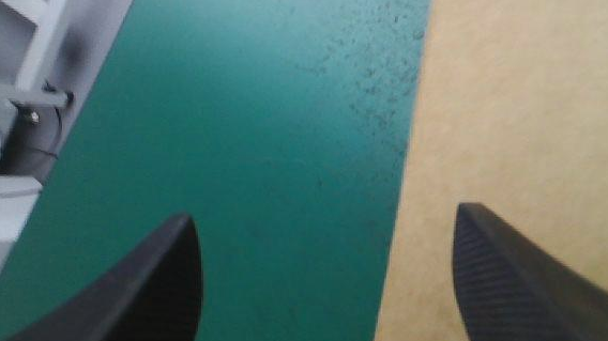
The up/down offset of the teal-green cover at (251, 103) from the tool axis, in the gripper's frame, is 3.9 inches down.
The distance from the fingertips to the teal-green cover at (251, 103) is 15.0 inches.
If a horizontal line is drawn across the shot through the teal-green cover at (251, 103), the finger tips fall below it.
